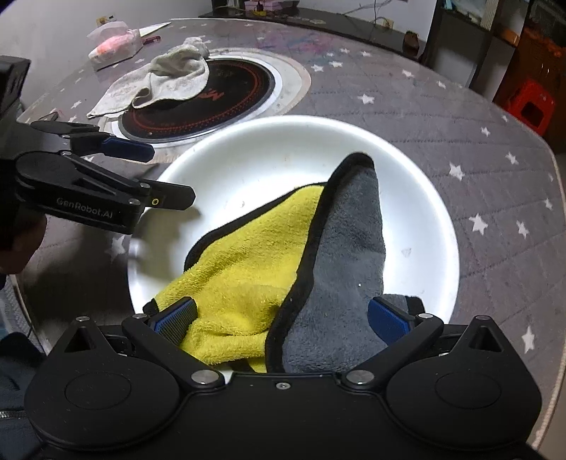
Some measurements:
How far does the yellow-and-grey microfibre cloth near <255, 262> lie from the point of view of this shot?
6.1 in, roughly.

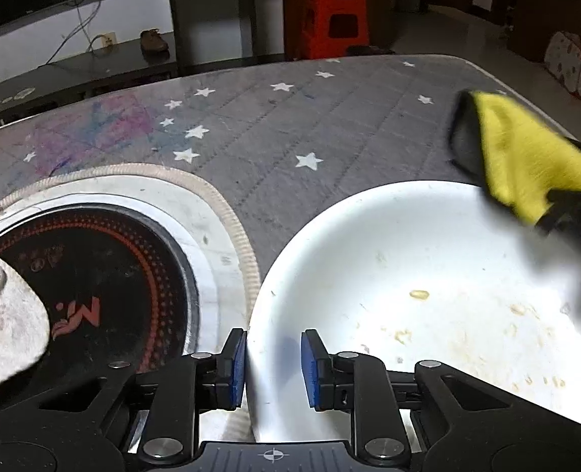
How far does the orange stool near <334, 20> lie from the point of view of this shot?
72.0 in, roughly.

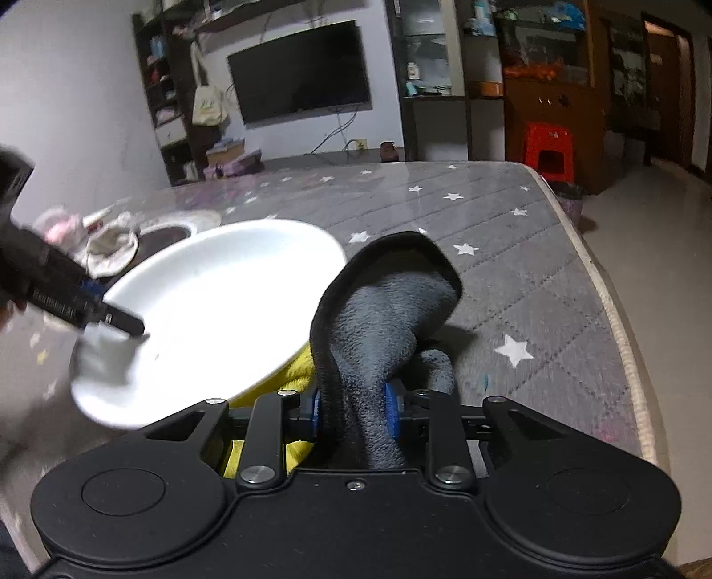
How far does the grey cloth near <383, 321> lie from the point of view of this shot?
5.5 in, roughly.

